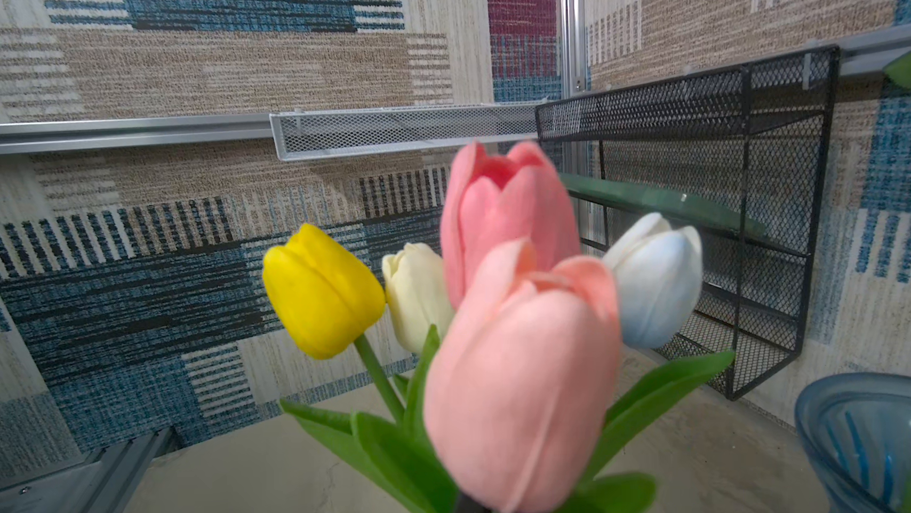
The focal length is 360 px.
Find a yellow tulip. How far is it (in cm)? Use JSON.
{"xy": [326, 294], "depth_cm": 12.0}
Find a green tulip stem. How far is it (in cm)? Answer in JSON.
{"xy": [372, 363], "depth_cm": 13.8}
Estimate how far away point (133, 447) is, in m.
0.515
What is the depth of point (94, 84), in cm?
42.8
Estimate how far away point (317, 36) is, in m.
0.508
